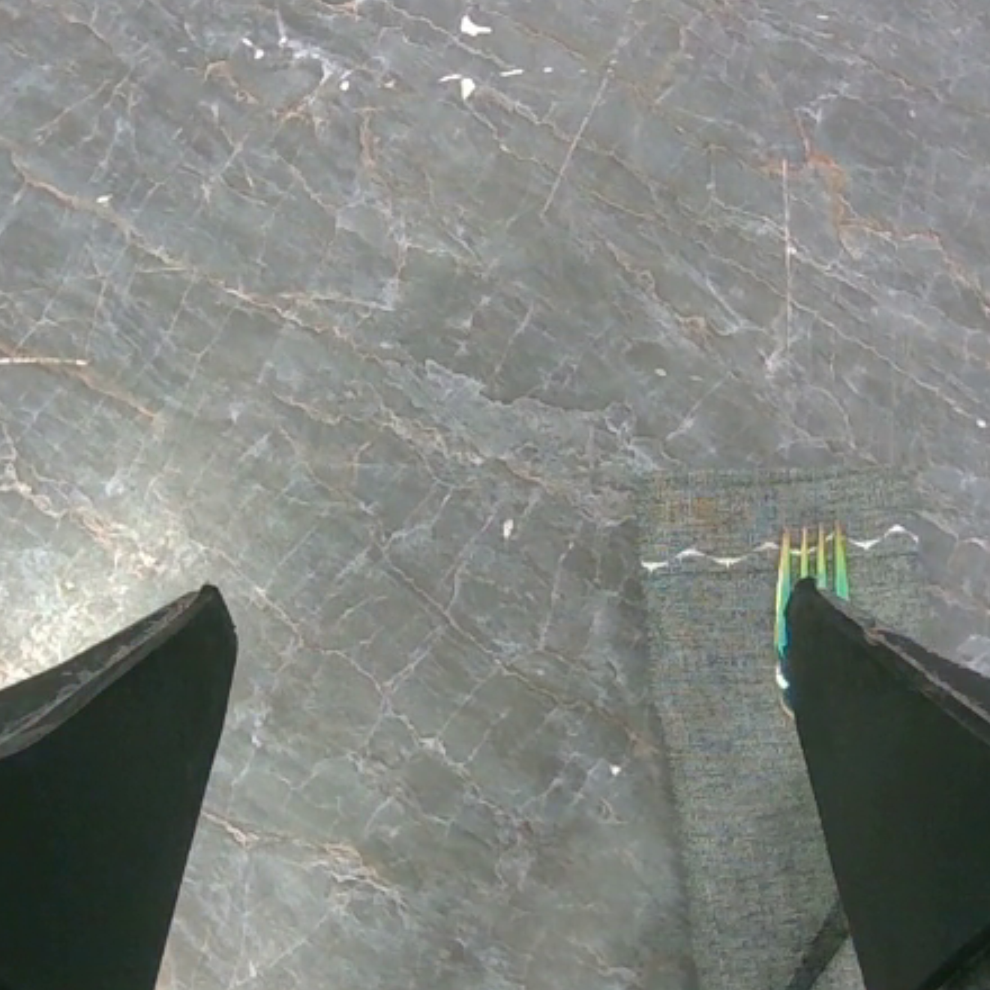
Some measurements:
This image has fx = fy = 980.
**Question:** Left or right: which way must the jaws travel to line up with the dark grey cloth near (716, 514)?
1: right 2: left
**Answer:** 1

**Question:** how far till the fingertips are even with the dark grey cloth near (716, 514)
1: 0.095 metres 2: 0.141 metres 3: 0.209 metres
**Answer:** 1

